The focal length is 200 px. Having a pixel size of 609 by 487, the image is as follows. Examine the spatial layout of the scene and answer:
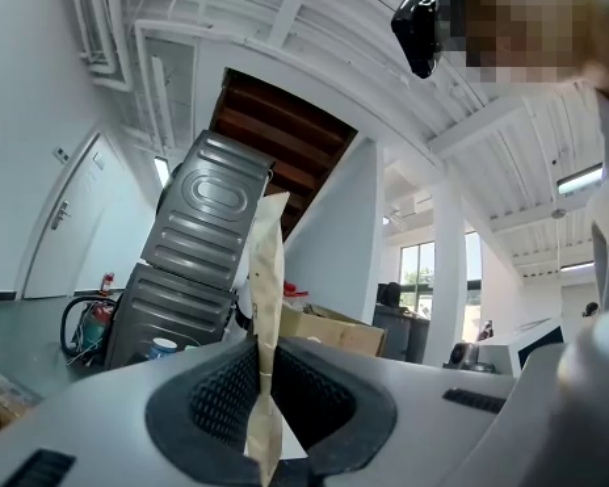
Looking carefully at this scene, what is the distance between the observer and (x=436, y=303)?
1614 millimetres

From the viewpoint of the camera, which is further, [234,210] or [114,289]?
[114,289]

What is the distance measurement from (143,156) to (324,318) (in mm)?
3523

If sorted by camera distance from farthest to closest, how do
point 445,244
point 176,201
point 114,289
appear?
point 114,289, point 445,244, point 176,201

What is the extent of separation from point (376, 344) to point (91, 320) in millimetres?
1863

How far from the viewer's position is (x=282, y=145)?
1.767 metres

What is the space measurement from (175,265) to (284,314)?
22.10 inches

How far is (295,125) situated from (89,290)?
3.693 m

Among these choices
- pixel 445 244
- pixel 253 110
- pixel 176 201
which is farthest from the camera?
pixel 445 244

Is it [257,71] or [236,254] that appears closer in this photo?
[236,254]

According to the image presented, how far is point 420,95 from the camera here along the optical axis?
4.559 ft

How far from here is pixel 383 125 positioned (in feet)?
4.966

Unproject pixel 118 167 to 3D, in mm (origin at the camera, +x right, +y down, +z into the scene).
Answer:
(-2510, -1094, 1880)

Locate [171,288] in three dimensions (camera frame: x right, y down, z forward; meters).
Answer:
(-0.608, 0.213, 0.769)

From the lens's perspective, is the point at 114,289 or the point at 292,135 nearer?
the point at 292,135

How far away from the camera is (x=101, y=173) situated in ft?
5.153

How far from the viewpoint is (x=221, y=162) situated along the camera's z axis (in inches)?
39.14

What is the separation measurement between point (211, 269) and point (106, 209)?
8.526ft

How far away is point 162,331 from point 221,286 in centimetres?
35.8

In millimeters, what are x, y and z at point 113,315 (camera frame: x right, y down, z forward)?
(-898, 363, 644)

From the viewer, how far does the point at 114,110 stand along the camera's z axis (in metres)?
1.363

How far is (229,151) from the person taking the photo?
3.370 feet

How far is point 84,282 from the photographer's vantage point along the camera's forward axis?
173.9 cm
